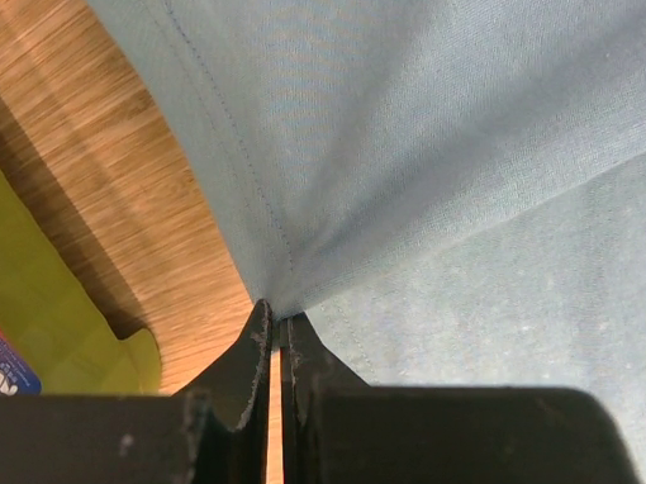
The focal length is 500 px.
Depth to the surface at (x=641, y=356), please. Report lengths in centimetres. I'd estimate 19.7 cm.
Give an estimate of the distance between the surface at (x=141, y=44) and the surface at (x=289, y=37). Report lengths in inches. The distance is about 2.1 in.
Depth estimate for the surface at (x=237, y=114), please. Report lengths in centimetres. Estimated at 17.7 cm.
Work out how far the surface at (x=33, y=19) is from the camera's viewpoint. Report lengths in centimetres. That's 17.4 cm.
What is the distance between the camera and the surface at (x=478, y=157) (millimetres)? Estimated at 170 mm.
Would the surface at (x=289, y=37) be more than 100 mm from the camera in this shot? Yep.
